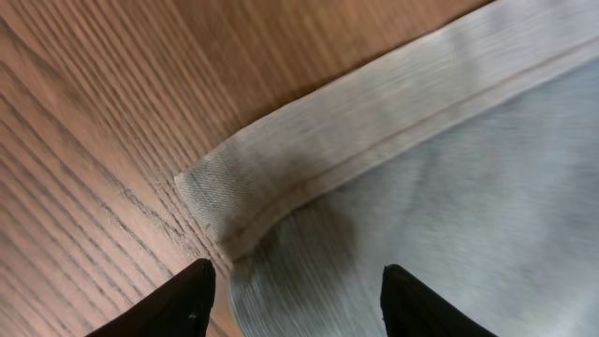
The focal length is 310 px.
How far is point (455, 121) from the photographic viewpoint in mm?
118

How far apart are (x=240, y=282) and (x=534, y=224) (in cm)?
12.6

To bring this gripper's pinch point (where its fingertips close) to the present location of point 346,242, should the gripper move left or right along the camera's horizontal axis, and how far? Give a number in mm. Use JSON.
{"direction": "right", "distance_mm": 20}

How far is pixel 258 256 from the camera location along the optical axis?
0.12 metres

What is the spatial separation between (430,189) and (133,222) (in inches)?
4.77

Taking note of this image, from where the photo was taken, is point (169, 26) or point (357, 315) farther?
point (357, 315)

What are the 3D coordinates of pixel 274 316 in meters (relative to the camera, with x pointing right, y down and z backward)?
(-0.011, 0.064, -0.131)

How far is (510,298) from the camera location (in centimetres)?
13.2

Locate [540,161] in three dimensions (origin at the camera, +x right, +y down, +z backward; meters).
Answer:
(0.097, -0.003, -0.122)

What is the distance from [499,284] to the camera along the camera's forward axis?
0.13 metres

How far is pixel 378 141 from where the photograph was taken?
119 mm

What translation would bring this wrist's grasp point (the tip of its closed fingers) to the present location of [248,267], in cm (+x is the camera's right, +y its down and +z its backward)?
(-2.1, 0.7, -3.1)

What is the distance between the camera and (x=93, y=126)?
0.380ft

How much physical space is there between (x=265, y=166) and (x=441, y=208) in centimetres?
7.4

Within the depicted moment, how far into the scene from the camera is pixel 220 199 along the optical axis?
122mm

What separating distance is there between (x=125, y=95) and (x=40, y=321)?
10.5 cm

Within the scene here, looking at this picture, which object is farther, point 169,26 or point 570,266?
point 570,266

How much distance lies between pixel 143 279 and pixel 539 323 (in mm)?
175

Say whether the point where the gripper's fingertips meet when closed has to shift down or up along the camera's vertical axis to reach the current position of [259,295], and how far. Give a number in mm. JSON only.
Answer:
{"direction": "down", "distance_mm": 20}

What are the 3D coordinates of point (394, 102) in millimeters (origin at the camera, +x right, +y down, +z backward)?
(36, -26, -117)

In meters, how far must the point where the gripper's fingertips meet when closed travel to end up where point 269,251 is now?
0.03

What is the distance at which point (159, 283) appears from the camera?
0.13 m

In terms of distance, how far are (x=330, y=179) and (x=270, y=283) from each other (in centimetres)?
5.1

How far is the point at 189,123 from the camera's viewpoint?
0.12 m
